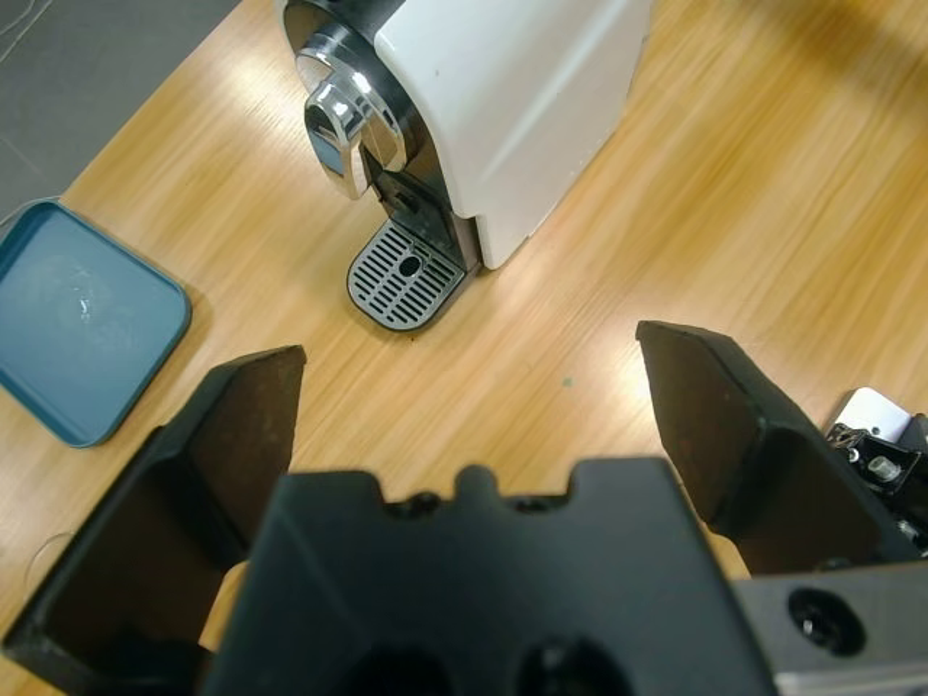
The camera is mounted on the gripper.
To push the blue tray at pixel <92, 319> off the farther of the photo's left and right edges, which side of it do I poke, right or left? Left.
Where should a robot be, right or left of the blue tray at pixel <92, 319>, to pull it away from the side edge of the picture it's nearest? Right.
